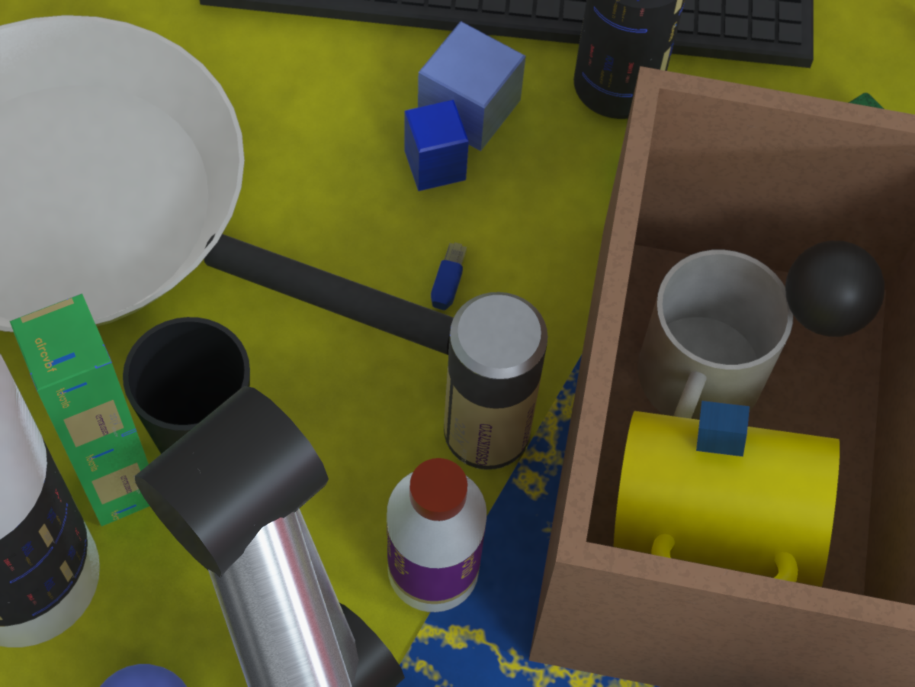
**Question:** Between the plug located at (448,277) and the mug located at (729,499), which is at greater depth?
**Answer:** plug

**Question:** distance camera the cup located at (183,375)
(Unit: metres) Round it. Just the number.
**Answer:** 0.90

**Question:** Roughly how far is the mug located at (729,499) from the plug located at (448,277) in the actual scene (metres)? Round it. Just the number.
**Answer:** 0.26

